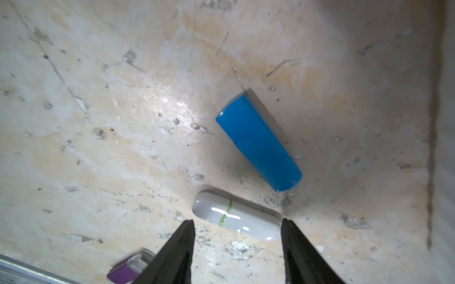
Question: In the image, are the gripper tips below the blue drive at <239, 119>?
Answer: Yes.

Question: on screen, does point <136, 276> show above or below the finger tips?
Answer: Below.

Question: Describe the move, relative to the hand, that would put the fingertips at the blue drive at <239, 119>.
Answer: 0.1 inches to the right, then 2.5 inches up, then 0.1 inches forward.

